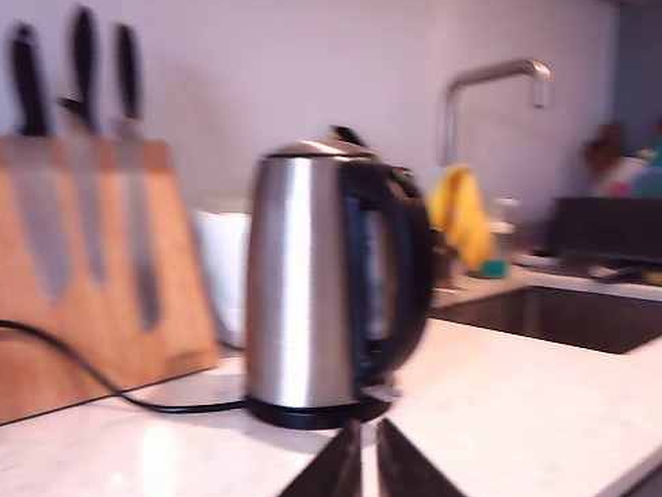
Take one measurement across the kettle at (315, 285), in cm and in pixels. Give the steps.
True size ≈ 16.6 cm
Edge pixels: (247, 285), (432, 285)
Apparent size = 432 − 247 = 185 px
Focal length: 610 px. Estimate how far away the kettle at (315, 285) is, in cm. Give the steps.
Distance from the camera = focal length × true size / apparent size = 610 × 16.6 / 185 = 54.7 cm
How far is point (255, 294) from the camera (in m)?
0.543
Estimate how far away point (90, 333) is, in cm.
63.5
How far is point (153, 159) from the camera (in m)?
0.663
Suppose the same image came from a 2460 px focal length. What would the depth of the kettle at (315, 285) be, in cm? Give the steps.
Distance from the camera = focal length × true size / apparent size = 2460 × 16.6 / 185 = 220.7 cm
